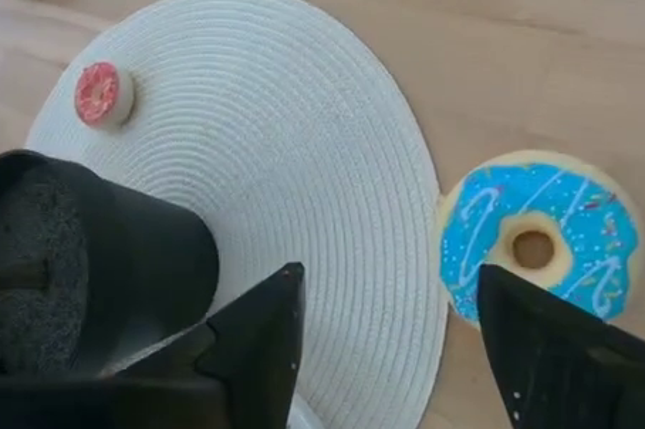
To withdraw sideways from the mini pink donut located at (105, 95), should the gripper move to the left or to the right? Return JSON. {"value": "right"}
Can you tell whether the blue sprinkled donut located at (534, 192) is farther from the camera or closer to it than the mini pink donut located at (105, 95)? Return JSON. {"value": "closer"}
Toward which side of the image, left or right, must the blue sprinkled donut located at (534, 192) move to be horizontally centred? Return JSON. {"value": "left"}
